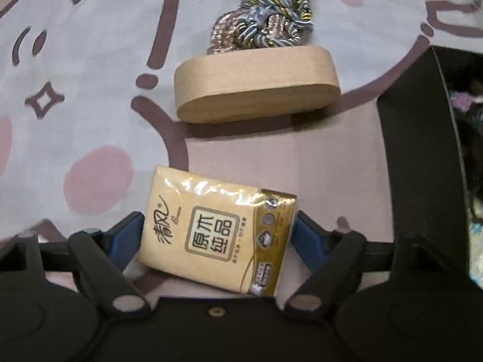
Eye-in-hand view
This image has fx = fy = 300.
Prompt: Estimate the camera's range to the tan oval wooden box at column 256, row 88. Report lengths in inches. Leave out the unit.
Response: 5.6

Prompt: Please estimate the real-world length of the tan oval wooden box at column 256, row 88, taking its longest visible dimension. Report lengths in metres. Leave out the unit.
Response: 0.087

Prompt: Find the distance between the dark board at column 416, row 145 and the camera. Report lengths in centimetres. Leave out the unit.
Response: 13.9

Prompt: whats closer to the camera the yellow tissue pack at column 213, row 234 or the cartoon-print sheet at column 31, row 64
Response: yellow tissue pack

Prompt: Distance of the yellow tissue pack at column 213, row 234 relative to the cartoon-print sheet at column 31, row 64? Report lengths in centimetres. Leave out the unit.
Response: 19.6

